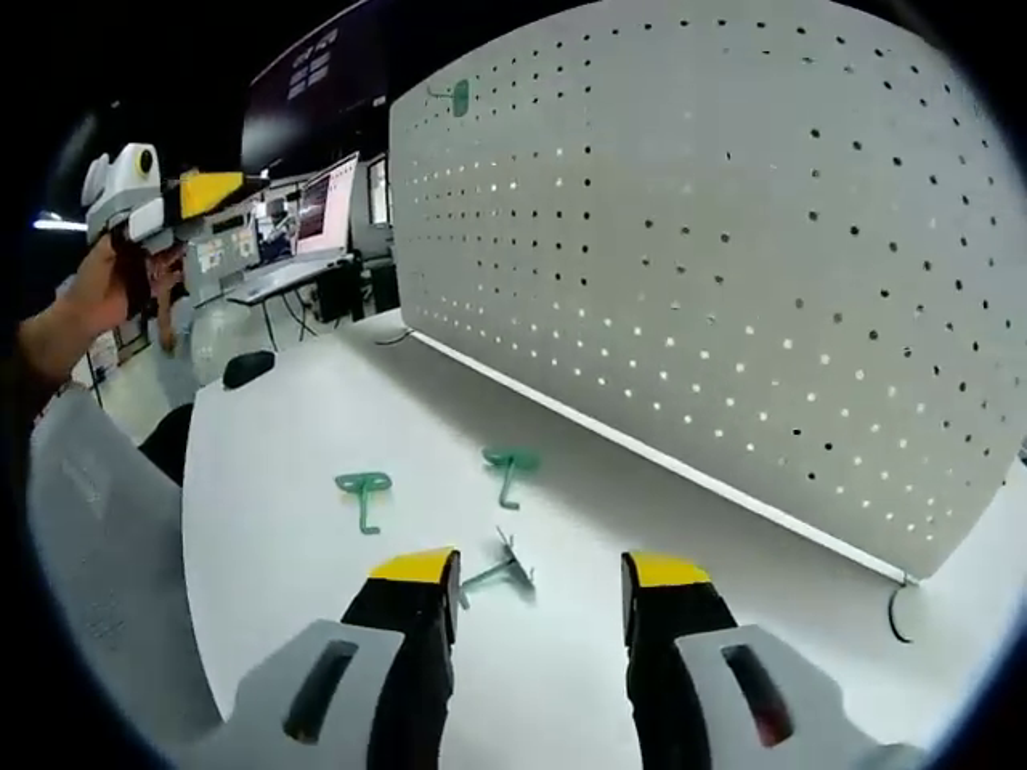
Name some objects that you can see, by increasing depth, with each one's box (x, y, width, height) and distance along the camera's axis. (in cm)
1. green pegboard hook: [457, 528, 77, 82], 18.4 cm
2. green pegboard hook: [335, 472, 57, 62], 21.9 cm
3. green pegboard hook: [483, 448, 58, 62], 25.0 cm

